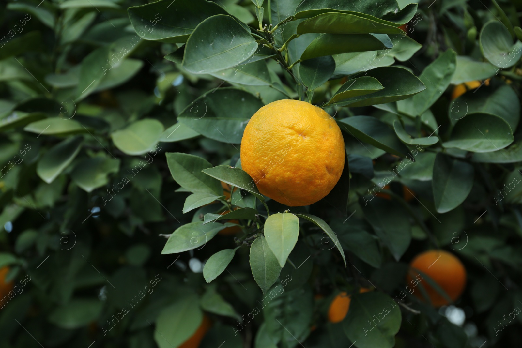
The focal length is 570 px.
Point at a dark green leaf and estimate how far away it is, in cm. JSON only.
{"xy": [218, 45], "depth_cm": 39.6}
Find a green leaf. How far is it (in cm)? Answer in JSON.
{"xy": [344, 24], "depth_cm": 38.9}
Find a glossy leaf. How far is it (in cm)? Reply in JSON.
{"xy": [344, 44], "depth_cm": 41.2}
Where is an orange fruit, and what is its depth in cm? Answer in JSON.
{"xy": [293, 152], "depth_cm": 39.7}
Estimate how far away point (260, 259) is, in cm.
40.4
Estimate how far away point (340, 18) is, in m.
0.383
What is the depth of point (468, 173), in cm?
53.0
